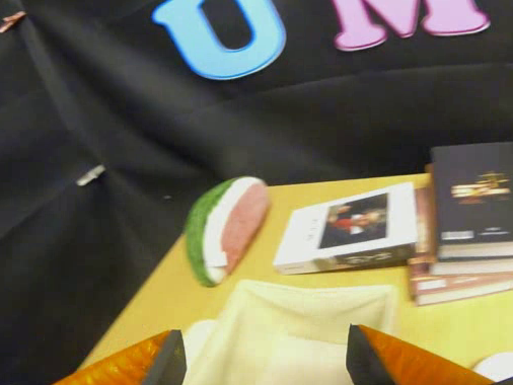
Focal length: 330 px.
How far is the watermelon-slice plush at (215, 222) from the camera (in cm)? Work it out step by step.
True size ≈ 14.3 cm
Edges: (192, 209), (250, 242)
Size in the image = √((250 - 192)² + (242 - 209)²) = 67 px
Depth = focal length × true size / size in the image = 330 × 14.3 / 67 = 70.4 cm
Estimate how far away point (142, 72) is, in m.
0.811
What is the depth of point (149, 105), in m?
0.856
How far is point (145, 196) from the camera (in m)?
1.054
